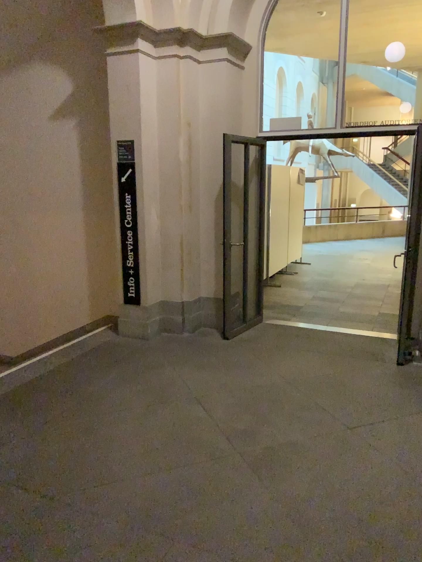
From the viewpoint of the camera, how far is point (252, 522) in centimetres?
233

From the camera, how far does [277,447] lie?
299 centimetres

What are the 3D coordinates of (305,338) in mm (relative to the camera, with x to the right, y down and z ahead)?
(996, 626, 4984)

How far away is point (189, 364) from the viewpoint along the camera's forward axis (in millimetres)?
4340

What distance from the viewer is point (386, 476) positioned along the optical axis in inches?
106

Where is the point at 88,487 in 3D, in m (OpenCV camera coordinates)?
(-0.69, 1.15, 2.60)

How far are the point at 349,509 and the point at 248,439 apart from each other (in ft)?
2.70

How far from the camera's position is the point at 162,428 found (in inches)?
127

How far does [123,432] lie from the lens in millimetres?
3164

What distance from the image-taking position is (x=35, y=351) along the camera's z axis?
4676 mm

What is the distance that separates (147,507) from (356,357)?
2.67 meters

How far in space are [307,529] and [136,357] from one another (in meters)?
2.57

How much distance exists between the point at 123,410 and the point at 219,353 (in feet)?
4.52

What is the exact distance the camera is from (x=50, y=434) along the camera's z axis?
313 centimetres

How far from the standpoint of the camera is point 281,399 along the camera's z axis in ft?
12.0

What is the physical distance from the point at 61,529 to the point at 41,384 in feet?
5.91

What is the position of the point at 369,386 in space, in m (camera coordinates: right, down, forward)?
(1.29, 0.88, 3.85)
